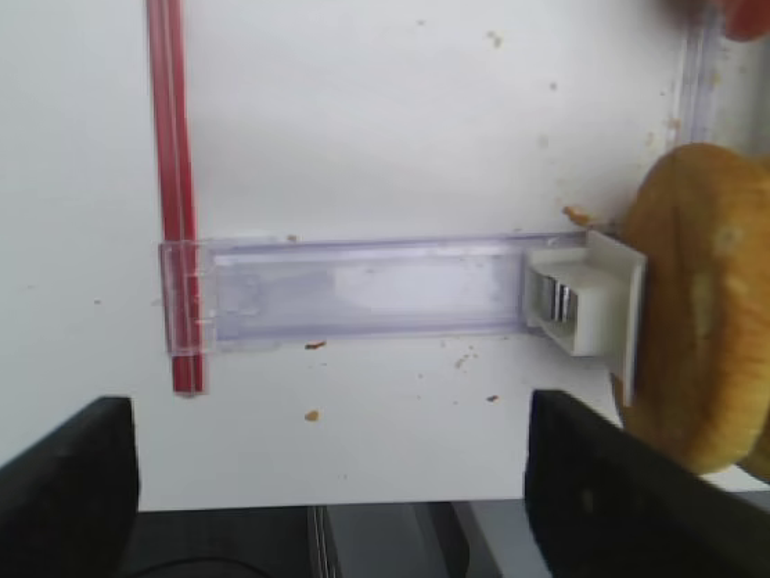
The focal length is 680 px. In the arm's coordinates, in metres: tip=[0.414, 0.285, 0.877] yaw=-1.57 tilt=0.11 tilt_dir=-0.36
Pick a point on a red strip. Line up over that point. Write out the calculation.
Red strip: at (165, 13)
Where the gripper would land: (315, 277)
Offset right in the picture ≈ -0.044 m
Offset up in the picture ≈ 0.084 m
Picture right, in the arm's axes = (cos(yaw), sin(yaw)) = (cos(-1.57), sin(-1.57)) = (0.001, -1.000)
Picture up, in the arm's axes = (-sin(yaw), cos(yaw)) = (1.000, 0.001)
Move = offset right × picture right + offset up × picture up = -0.044 × (0.001, -1.000) + 0.084 × (1.000, 0.001) = (0.084, 0.044) m
Goal = tip + move = (0.414, 0.285) + (0.084, 0.044) = (0.498, 0.329) m
Length of the move = √(0.084² + 0.044²) = 0.095 m
Lined up already (within 0.02 m)? 0.095 ≥ 0.02, so no
